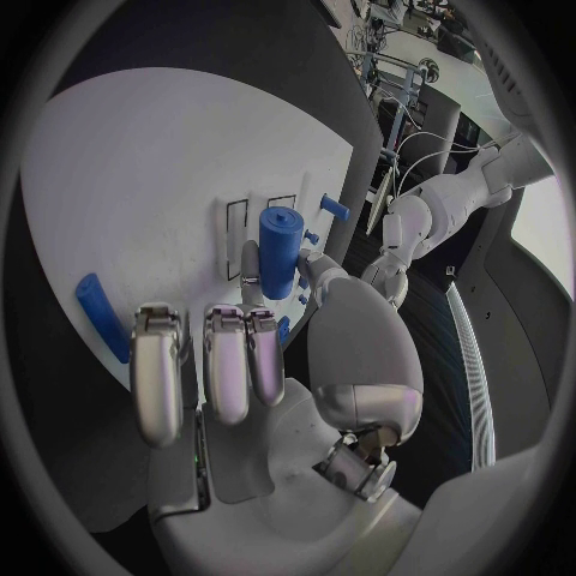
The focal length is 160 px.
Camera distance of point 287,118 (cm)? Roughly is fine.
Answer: 11 centimetres
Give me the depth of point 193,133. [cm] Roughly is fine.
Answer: 7 centimetres
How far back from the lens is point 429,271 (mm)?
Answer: 1996 millimetres
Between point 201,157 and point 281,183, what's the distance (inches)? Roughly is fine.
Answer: 3 inches
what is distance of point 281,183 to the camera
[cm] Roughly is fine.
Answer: 15 centimetres
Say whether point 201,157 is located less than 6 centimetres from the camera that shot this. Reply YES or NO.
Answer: NO
